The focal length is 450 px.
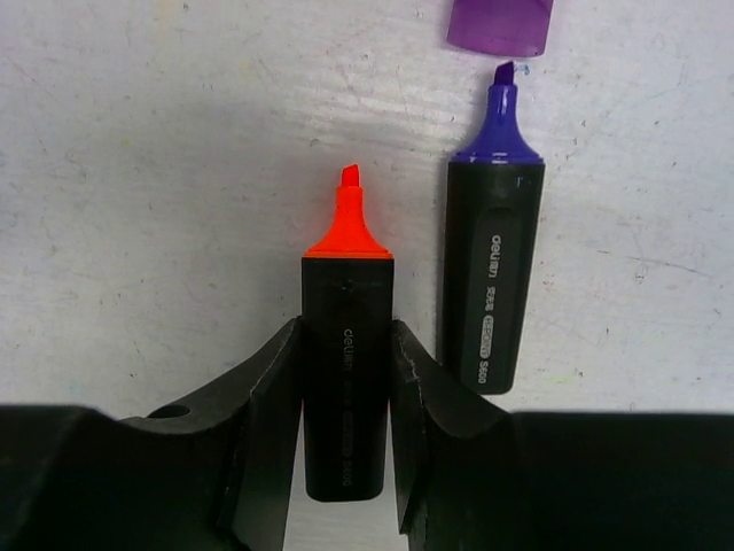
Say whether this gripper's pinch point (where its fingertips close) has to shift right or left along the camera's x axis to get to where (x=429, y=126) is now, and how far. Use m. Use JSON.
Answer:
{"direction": "right", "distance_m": 0.025}

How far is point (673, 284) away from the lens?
14.9 centimetres

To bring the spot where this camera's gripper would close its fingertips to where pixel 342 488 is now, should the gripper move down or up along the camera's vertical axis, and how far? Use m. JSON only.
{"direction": "down", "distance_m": 0.046}

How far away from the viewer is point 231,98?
0.433ft

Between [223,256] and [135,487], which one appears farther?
[223,256]

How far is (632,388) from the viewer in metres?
0.16

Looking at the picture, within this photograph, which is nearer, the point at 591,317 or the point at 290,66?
the point at 290,66

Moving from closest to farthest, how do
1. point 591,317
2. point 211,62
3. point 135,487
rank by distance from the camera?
point 135,487, point 211,62, point 591,317

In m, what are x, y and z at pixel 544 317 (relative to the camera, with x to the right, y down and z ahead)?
(0.060, 0.012, 0.151)

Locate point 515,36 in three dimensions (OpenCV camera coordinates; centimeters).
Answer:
(3.9, -6.5, 11.7)

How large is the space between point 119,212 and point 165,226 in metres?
0.01

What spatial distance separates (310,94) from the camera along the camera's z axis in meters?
0.13

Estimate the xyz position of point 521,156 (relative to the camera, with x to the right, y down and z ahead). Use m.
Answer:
(0.042, -0.034, 0.122)

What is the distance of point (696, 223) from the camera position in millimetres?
144

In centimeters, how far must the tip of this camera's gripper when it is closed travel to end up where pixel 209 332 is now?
4.7

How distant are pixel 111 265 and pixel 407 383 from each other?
10.7 cm

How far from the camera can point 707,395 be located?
0.16 meters

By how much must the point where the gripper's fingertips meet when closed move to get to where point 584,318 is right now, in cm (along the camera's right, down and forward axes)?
(8.0, -0.4, 0.2)

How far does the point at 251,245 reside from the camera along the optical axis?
143mm

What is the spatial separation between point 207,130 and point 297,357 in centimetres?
7.5

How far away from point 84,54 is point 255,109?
2.00 inches

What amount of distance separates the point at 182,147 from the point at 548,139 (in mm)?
111

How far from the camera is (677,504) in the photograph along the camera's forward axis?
3.1 cm

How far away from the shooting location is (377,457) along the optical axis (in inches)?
5.37

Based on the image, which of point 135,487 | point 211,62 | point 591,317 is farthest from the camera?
point 591,317

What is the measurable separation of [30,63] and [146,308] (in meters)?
0.08
